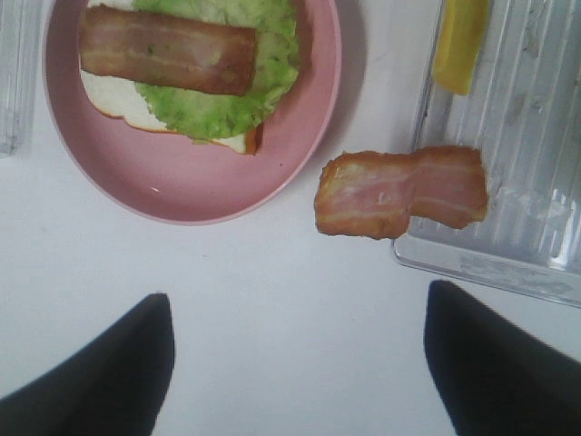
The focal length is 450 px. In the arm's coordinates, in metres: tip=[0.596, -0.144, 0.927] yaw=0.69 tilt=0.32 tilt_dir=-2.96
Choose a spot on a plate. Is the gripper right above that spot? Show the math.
Plate: pixel (170, 179)
Going straight down, the gripper lands at: (344, 223)
Error right in the image: about -0.135 m
Error up in the image: about 0.003 m
Image right, in the arm's axes = (cos(yaw), sin(yaw)) = (cos(0.69), sin(0.69)) = (0.771, 0.637)
Image up, in the arm's axes = (-sin(yaw), cos(yaw)) = (-0.637, 0.771)
Move = error right * image right + error up * image up = -0.135 * (0.771, 0.637) + 0.003 * (-0.637, 0.771) = (-0.106, -0.084) m
Goal = tip + move = (0.596, -0.144) + (-0.106, -0.084) = (0.490, -0.228) m
Length of the move = sqrt((-0.106)^2 + (-0.084)^2) = 0.135 m
Lined up (within 0.02 m)? 0.135 >= 0.02, so no
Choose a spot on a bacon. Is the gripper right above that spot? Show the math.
Bacon: pixel (154, 49)
Going straight down, the gripper lands at: (344, 223)
Error right in the image: about -0.130 m
Error up in the image: about 0.088 m
Image right, in the arm's axes = (cos(yaw), sin(yaw)) = (cos(0.69), sin(0.69)) = (0.771, 0.637)
Image up, in the arm's axes = (-sin(yaw), cos(yaw)) = (-0.637, 0.771)
Move = error right * image right + error up * image up = -0.130 * (0.771, 0.637) + 0.088 * (-0.637, 0.771) = (-0.156, -0.015) m
Goal = tip + move = (0.596, -0.144) + (-0.156, -0.015) = (0.440, -0.159) m
Length of the move = sqrt((-0.156)^2 + (-0.015)^2) = 0.157 m
Lined up (within 0.02 m)? 0.157 >= 0.02, so no
